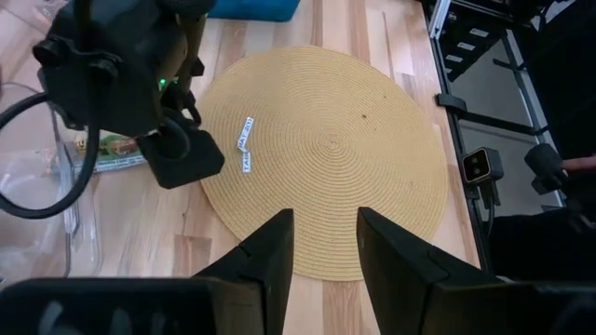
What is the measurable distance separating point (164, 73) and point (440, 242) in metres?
0.40

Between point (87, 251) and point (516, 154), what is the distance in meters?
2.19

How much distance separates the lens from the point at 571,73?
6.084ft

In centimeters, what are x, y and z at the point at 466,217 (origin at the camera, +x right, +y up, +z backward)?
(24.8, -7.0, -44.8)

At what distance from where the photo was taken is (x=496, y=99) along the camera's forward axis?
201.5 cm

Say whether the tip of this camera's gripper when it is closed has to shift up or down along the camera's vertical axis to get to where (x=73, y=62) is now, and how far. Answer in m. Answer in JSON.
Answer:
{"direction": "up", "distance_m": 0.076}

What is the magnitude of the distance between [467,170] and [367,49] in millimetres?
272

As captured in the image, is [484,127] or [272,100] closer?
[272,100]

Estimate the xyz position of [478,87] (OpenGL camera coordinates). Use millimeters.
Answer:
(1198, 563, -2013)

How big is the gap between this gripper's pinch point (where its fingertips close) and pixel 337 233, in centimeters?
28.1

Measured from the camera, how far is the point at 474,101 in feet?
6.38

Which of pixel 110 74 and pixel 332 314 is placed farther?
pixel 332 314

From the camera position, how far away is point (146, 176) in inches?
13.79

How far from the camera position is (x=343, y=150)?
43.7cm

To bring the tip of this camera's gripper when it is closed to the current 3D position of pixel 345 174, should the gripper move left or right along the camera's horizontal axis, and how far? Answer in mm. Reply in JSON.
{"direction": "right", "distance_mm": 54}

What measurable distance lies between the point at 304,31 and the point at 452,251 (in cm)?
42.4

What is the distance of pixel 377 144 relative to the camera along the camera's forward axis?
458 mm

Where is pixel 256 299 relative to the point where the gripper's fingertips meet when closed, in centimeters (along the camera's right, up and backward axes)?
(-1.8, -0.4, 5.6)

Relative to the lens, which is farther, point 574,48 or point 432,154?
point 574,48

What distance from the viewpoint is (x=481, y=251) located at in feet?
1.41

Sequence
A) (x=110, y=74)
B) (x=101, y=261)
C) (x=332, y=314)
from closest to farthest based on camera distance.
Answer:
(x=110, y=74)
(x=101, y=261)
(x=332, y=314)

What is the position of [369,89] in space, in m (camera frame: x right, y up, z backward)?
(0.115, 0.135, -0.502)

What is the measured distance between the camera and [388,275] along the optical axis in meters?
0.08

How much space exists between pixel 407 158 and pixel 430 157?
44mm

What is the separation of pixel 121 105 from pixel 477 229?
18.55 inches

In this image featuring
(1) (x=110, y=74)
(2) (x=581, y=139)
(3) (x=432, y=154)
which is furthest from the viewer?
(2) (x=581, y=139)

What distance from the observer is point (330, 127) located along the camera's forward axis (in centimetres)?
44.8
